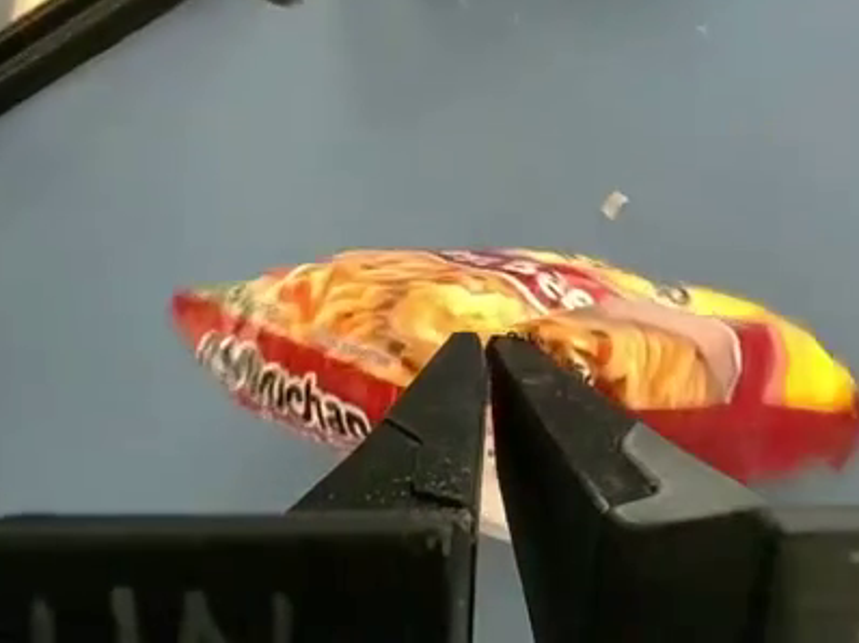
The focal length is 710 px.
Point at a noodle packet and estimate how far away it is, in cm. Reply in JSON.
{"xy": [314, 337], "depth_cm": 14.2}
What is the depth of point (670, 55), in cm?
26.2
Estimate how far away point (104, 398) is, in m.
0.294
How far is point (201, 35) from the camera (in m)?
0.419
